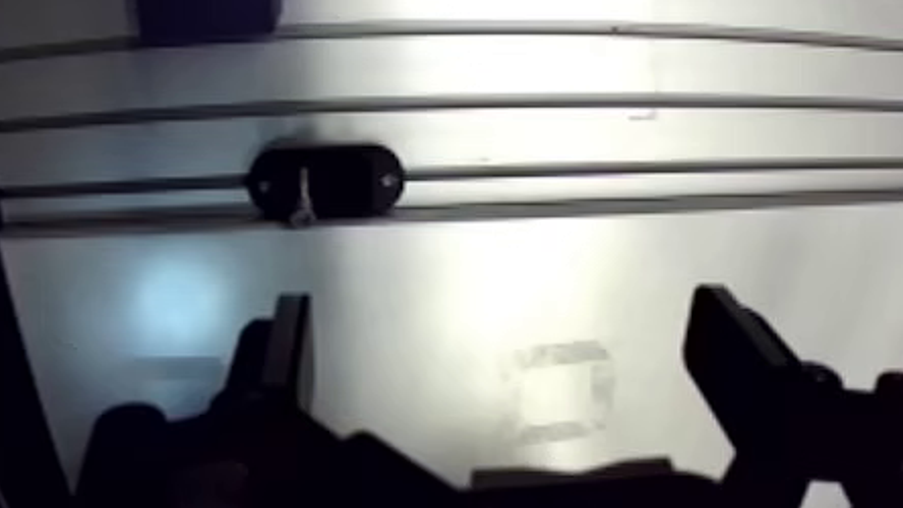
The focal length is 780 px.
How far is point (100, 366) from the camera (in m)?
0.566
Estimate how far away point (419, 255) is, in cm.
54.3
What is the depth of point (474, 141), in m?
0.519
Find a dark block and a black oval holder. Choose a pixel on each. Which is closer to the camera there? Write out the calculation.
Dark block: pixel (169, 1), depth: about 40.2 cm
Black oval holder: pixel (340, 179), depth: about 51.4 cm
Comparison: 40.2 < 51.4
Closer to the camera: dark block
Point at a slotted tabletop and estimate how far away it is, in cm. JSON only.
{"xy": [629, 51], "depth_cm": 49.6}
